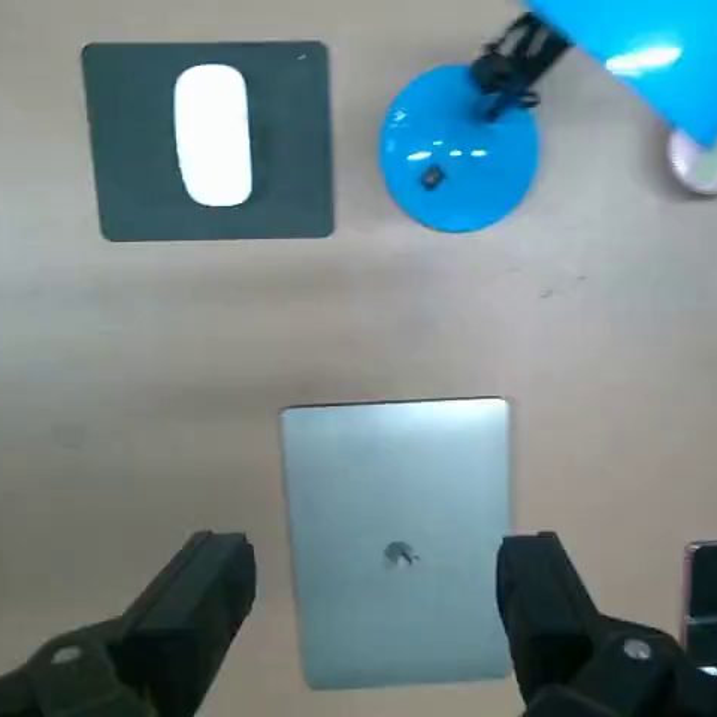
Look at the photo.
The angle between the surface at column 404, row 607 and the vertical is 90°.
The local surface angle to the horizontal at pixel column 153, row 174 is 1°.
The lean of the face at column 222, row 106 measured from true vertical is 87°.
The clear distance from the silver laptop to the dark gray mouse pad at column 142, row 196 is 16 cm.
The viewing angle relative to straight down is 11°.
